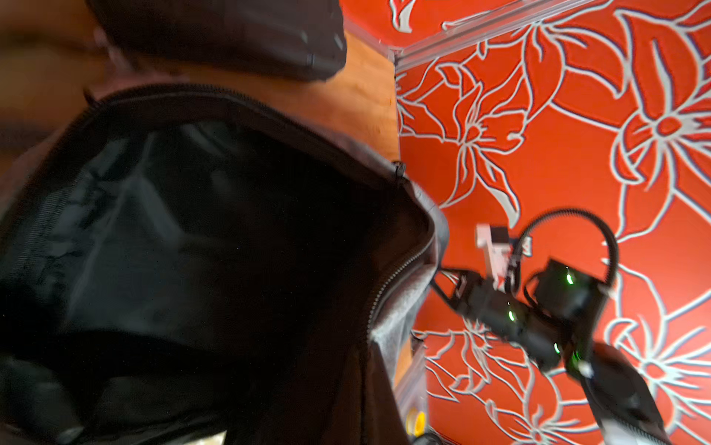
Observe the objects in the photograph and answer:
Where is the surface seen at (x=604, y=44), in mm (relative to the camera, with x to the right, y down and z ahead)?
(430, -280, 438)

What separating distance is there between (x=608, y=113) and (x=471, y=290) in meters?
0.404

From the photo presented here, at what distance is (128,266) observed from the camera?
193 mm

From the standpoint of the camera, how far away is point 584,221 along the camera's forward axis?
1.598 ft

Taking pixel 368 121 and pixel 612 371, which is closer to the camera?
pixel 612 371

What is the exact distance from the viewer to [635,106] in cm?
42.6

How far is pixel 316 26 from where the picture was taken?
293 mm

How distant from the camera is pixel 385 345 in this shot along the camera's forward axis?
0.101 metres

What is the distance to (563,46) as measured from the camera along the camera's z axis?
47.0cm

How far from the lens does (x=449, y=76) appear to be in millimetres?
594

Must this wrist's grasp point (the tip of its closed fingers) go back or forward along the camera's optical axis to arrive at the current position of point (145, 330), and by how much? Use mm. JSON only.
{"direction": "forward", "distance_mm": 107}

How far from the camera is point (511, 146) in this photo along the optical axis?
21.27 inches

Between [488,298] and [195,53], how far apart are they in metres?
0.424

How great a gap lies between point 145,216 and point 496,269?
42.4 centimetres

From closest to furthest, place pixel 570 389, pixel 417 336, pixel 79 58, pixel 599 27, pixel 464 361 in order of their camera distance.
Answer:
pixel 79 58, pixel 599 27, pixel 570 389, pixel 464 361, pixel 417 336

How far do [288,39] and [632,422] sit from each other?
52.8 centimetres

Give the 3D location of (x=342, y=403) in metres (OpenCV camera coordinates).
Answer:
(-0.005, 0.046, 0.066)

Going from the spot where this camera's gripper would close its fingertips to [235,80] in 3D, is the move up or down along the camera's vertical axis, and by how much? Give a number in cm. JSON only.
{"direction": "up", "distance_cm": 19.3}

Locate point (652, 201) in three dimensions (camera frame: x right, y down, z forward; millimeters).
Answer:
(505, -21, 430)

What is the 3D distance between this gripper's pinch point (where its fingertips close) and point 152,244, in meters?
0.201

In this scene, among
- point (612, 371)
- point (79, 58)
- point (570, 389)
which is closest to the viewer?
point (79, 58)

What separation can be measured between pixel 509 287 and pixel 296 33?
41.6cm

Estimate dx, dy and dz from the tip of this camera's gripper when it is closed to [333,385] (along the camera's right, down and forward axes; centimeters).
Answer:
(-1.1, 1.6, 1.0)

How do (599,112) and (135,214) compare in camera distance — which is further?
(599,112)

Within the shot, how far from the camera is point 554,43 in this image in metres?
0.477

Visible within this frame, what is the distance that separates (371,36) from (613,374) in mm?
628

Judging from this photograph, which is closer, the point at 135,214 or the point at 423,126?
the point at 135,214
